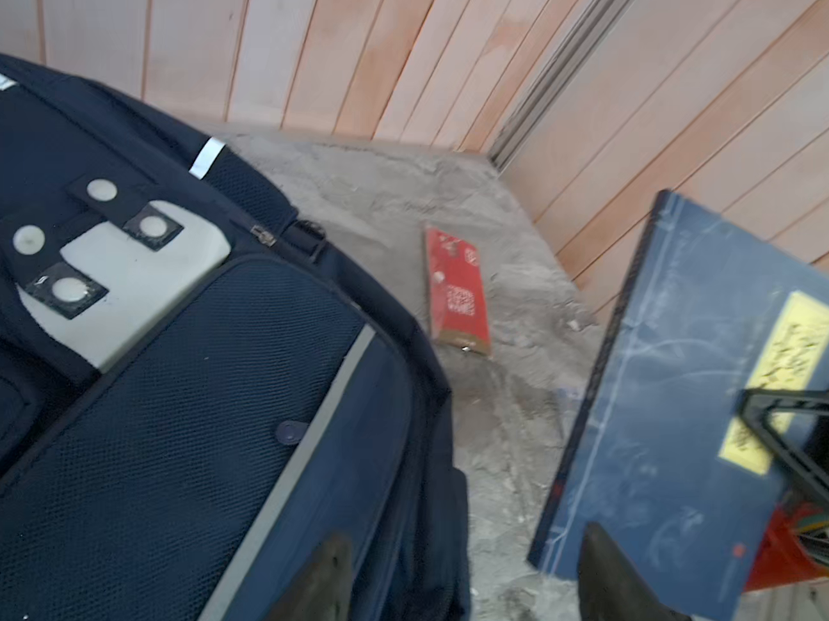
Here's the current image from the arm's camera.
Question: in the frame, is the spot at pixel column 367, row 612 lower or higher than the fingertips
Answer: The spot at pixel column 367, row 612 is lower in the frame.

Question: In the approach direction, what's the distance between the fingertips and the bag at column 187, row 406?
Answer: Measured along the approach axis, the fingertips are short of the bag at column 187, row 406 by 13.2 centimeters.

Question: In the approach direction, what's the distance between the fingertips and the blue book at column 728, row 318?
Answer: Measured along the approach axis, the fingertips are short of the blue book at column 728, row 318 by 13.5 centimeters.

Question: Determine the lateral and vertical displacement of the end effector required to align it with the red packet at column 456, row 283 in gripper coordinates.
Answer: To line the gripper up with the red packet at column 456, row 283 in its own frame, it should move 0.3 centimeters to the left and 12.5 centimeters down.

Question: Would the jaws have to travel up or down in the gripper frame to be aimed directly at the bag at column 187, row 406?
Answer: In the tool frame, the vertical direction toward the bag at column 187, row 406 is down.

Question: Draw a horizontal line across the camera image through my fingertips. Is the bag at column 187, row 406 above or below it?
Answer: In the camera image, the bag at column 187, row 406 is above the fingertips.

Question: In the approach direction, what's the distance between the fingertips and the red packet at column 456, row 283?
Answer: Measured along the approach axis, the fingertips are short of the red packet at column 456, row 283 by 40.6 centimeters.

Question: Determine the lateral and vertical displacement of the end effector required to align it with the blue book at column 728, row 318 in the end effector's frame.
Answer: The in-plane displacement from the gripper axis to the blue book at column 728, row 318 amounts to 14.2 centimeters to the right and 2.1 centimeters down.

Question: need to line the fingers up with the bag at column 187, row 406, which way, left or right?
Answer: To center on the bag at column 187, row 406, the arm must translate left.

